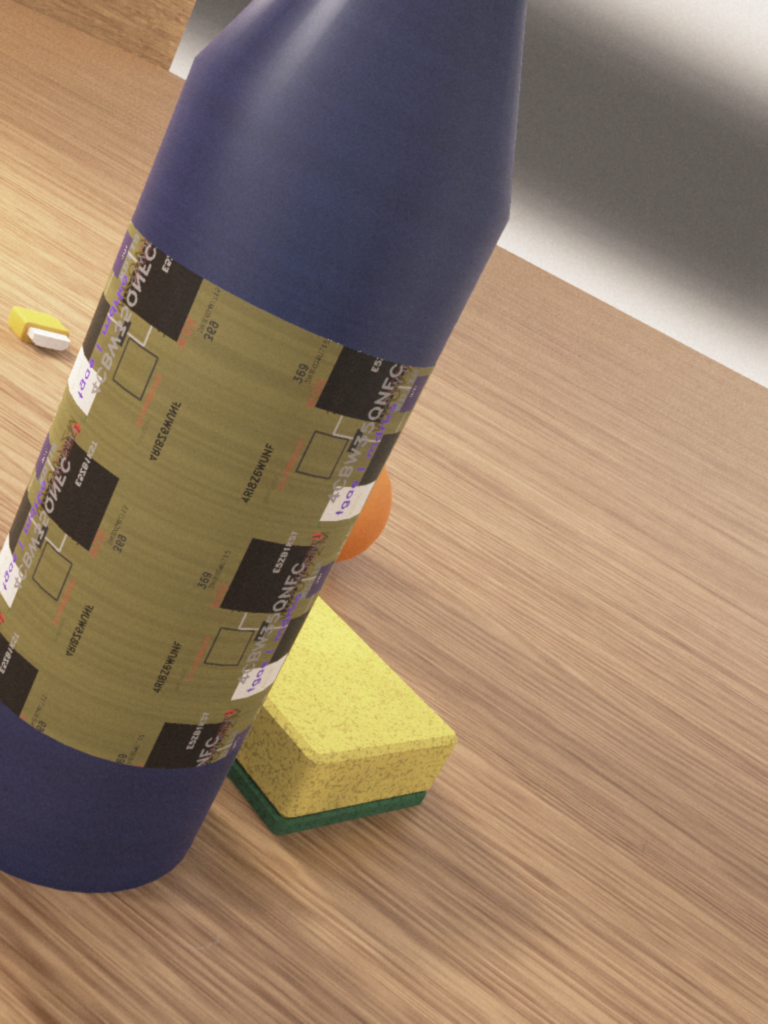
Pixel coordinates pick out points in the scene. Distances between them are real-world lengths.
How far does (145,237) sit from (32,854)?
0.480 feet

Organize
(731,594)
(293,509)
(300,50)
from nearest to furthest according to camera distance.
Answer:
(300,50)
(293,509)
(731,594)

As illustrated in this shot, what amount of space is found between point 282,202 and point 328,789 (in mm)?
181

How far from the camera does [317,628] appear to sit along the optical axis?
1.222 feet

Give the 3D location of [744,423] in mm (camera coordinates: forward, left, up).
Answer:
(2376, -823, 202)

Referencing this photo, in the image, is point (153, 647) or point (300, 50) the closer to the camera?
point (300, 50)

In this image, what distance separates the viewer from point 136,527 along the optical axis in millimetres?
221

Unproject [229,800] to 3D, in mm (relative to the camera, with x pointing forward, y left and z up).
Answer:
(313, 47, -87)

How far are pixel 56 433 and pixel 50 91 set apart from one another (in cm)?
187.6

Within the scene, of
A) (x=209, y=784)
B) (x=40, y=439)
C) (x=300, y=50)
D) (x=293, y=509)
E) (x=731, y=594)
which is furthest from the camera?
(x=731, y=594)

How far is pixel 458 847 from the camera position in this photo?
13.65 inches

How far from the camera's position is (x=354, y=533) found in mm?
478

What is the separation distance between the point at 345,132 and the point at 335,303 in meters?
0.032

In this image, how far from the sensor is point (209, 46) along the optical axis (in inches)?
8.35

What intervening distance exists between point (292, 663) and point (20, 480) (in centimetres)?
17.0

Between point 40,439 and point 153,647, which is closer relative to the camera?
point 153,647

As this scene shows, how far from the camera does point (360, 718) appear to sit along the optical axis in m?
0.330

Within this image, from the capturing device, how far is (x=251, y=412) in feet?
0.694

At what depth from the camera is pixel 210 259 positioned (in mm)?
204

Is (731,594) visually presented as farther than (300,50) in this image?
Yes

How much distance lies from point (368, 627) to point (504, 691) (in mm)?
69

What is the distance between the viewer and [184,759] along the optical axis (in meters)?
0.248

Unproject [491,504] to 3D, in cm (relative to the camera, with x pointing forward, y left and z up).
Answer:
(75.0, -7.7, 0.5)
